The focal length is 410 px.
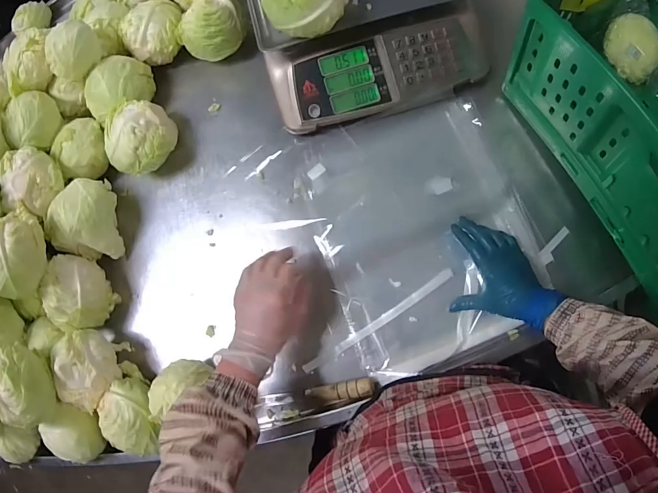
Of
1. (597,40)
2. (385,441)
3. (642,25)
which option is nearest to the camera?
(385,441)

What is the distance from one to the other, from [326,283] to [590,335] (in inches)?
13.90

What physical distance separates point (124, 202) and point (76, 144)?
139 mm

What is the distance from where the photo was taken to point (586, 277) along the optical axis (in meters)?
0.591

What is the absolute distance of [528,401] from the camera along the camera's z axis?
0.266 metres

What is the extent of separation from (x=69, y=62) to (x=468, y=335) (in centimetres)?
75.9

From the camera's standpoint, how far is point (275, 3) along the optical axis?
433 millimetres

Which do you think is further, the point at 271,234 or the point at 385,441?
the point at 271,234

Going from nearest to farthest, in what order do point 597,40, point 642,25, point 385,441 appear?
1. point 385,441
2. point 642,25
3. point 597,40

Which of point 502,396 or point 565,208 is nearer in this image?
point 502,396

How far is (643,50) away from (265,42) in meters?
0.610

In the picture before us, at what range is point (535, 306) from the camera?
460mm

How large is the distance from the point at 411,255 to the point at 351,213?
0.337ft

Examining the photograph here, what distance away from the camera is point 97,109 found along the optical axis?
59.2 centimetres

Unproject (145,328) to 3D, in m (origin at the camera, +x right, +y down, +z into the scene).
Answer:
(-0.308, 0.143, 0.622)

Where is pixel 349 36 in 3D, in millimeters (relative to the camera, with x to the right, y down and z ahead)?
(26, -307, 536)

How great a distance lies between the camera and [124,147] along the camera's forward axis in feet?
1.806

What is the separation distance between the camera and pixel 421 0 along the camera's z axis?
51.3cm

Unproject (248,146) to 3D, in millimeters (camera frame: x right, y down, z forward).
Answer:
(-132, -158, 629)

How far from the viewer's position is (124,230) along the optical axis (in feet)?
2.180

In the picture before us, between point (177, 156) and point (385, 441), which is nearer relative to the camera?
point (385, 441)

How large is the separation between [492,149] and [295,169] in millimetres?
304

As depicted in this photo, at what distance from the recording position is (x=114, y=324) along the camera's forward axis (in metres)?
0.629
